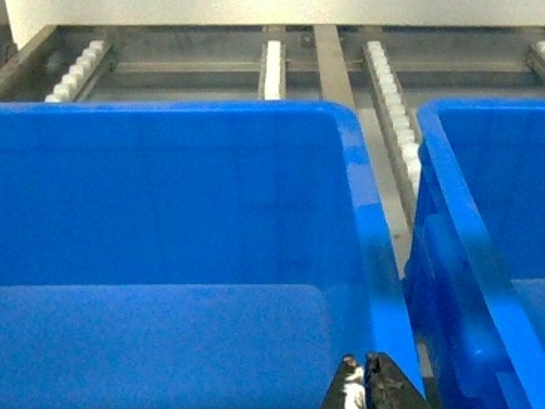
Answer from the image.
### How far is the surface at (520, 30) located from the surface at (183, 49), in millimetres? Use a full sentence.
A straight line from the surface at (520, 30) to the surface at (183, 49) would be 556mm long.

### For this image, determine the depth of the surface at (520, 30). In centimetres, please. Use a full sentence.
The surface at (520, 30) lies at roughly 99cm from the camera.

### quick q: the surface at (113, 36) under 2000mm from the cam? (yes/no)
yes

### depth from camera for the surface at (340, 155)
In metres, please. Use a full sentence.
From the viewpoint of this photo, the surface at (340, 155) is 0.40m away.

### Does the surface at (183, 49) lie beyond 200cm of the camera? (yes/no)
no

